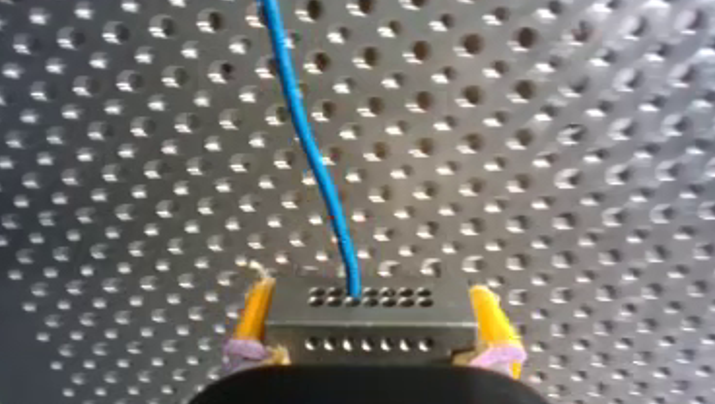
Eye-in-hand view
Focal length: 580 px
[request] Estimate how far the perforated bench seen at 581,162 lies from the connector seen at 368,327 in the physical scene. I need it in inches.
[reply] about 5.9 in
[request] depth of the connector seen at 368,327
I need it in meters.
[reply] about 0.136 m
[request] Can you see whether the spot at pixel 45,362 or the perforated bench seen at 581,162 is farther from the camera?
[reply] the spot at pixel 45,362
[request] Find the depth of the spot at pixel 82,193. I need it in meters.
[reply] about 0.276 m
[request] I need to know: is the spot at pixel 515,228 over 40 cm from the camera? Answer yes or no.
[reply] no
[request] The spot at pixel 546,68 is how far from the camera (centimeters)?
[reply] about 23.1 cm
